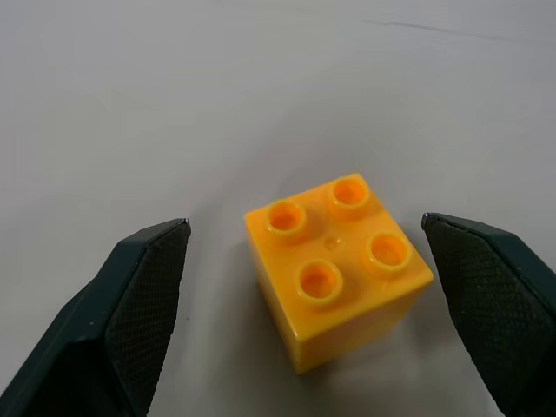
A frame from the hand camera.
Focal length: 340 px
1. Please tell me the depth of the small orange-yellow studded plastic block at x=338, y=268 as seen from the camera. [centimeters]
7.7 cm
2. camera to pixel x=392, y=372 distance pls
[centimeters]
9.2 cm
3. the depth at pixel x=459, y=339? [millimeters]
96 mm
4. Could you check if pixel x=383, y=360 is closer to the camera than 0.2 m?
yes
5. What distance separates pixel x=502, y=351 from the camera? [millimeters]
66 mm
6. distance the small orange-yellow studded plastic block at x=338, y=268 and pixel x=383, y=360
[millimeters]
37 mm
